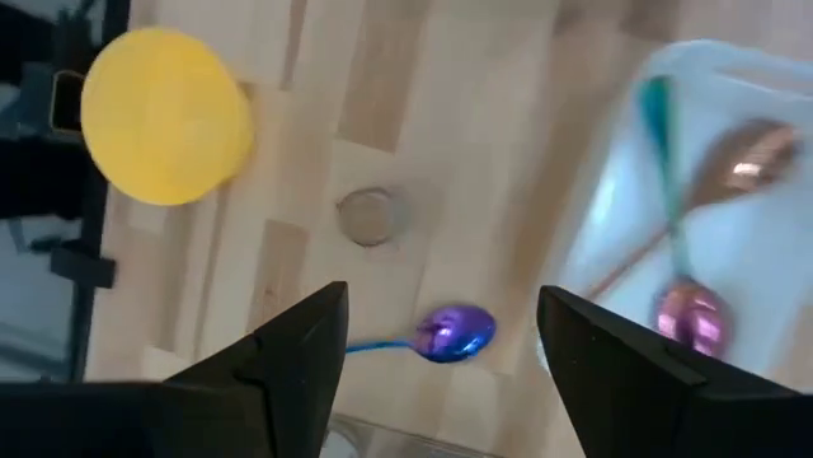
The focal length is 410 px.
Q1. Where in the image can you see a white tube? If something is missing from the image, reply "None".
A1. None

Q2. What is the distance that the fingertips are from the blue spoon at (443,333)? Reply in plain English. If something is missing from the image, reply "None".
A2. About 214 mm.

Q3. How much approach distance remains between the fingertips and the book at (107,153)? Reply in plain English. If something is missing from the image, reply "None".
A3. None

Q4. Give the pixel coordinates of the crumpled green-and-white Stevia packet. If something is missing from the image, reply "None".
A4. None

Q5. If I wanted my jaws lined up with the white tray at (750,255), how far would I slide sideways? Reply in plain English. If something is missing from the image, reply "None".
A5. For the white tray at (750,255): 229 mm right.

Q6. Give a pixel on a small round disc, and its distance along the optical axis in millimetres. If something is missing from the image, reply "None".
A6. (369,213), 267 mm

